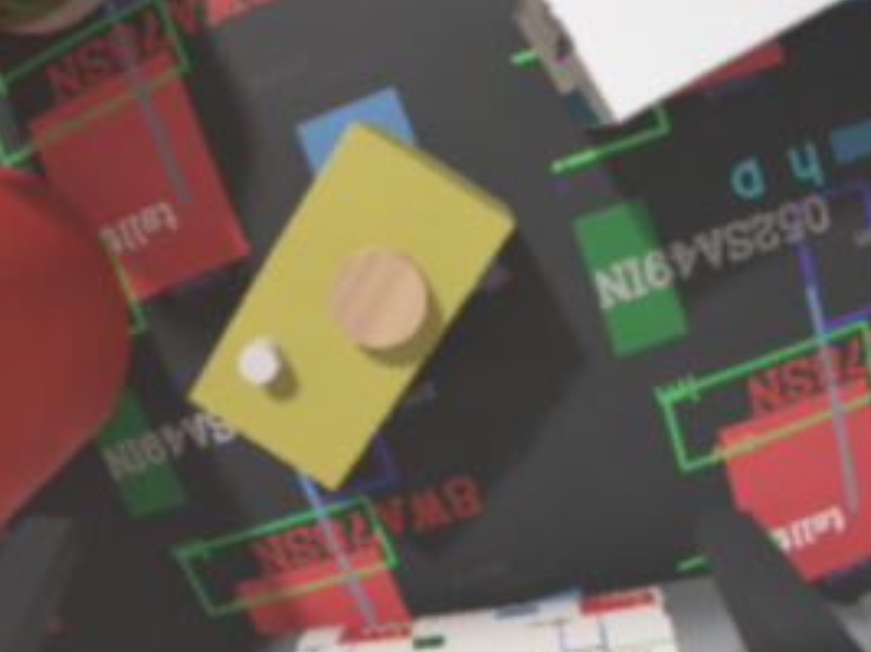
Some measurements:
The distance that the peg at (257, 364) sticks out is 7 mm.
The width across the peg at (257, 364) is 8 mm.
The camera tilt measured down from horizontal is 77 degrees.
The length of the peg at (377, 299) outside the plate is 7 mm.
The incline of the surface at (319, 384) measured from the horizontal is 0 degrees.
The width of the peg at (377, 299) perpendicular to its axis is 19 mm.
